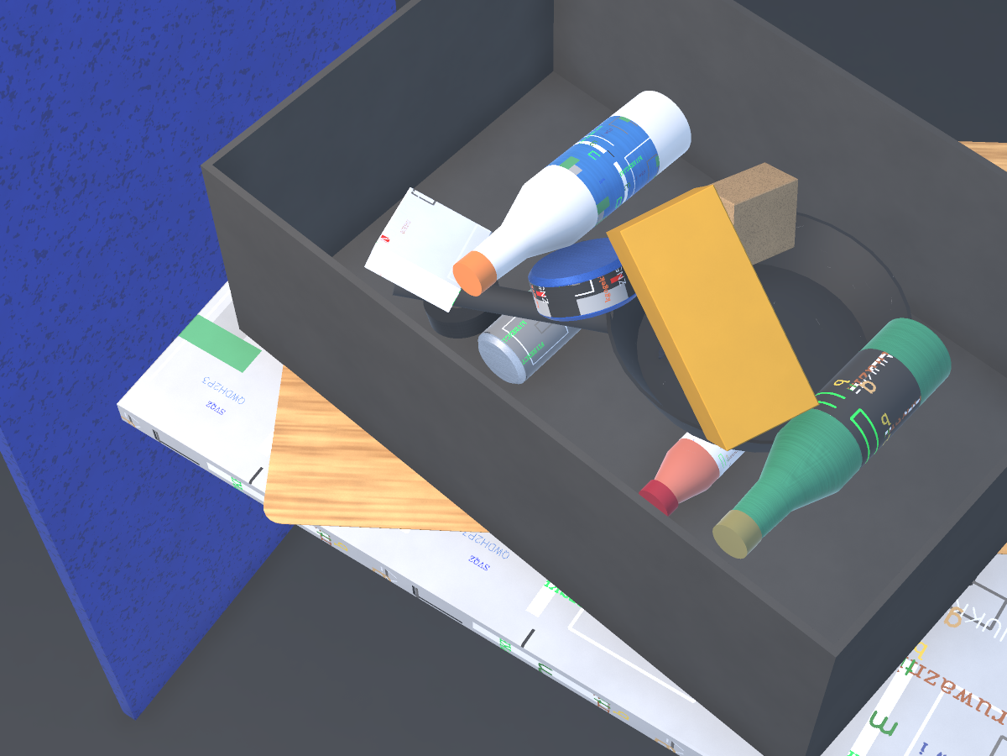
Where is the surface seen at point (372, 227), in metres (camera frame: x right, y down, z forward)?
(-0.116, -0.133, 1.674)

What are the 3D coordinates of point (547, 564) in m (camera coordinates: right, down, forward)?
(0.034, 0.143, 1.465)

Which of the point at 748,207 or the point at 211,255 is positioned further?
the point at 211,255

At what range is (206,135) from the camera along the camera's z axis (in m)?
1.864

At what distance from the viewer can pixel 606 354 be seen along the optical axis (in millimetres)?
1597

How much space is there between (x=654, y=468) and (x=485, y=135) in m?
0.377

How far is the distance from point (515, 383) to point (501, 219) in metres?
0.180

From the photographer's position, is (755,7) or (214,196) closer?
(214,196)

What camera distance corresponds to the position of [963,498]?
1517 mm

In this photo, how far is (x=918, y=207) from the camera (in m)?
1.512

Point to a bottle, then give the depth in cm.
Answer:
[839, 430], 134.4 cm

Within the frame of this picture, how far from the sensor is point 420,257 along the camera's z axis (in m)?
1.446

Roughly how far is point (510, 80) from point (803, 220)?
1.059ft

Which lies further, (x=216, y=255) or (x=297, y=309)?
(x=216, y=255)

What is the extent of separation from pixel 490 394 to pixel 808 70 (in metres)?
0.395

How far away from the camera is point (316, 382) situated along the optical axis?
5.149 ft

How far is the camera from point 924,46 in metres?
2.974

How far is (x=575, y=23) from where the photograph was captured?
1690mm
